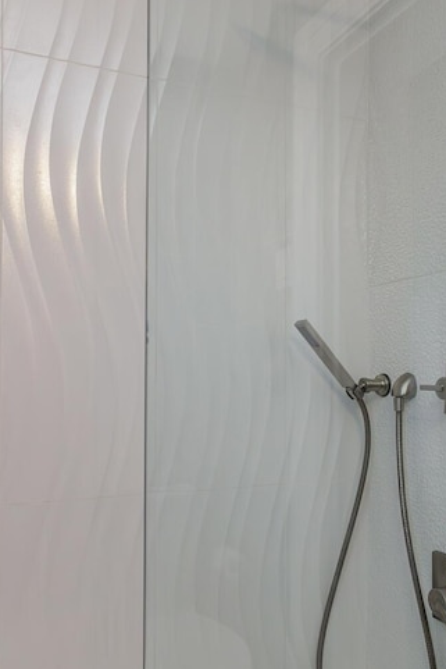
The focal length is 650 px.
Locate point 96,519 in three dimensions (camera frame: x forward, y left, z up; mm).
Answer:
(1295, 254, -372)

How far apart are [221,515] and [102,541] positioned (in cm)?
56

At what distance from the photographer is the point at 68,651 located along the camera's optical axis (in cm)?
127

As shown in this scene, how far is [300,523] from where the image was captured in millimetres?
881

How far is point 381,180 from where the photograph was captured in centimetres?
94

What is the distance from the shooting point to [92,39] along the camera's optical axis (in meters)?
1.33

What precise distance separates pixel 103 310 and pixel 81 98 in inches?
16.9

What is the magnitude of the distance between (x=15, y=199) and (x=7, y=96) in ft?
0.65

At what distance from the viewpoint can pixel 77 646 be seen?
128 centimetres

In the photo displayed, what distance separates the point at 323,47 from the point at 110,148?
572 mm

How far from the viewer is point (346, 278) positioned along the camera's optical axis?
0.91 m

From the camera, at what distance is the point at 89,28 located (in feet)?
4.37

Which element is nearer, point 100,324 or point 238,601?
point 238,601

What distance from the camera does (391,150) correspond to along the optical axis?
3.11ft

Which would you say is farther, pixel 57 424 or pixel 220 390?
pixel 57 424

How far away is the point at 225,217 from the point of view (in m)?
0.84

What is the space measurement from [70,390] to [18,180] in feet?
1.37

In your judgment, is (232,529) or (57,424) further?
(57,424)

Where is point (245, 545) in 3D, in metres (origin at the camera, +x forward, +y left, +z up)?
(0.84, -0.03, -0.28)

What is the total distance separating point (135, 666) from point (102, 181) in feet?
3.28

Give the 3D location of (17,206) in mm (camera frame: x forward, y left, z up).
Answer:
(1255, 395, 244)
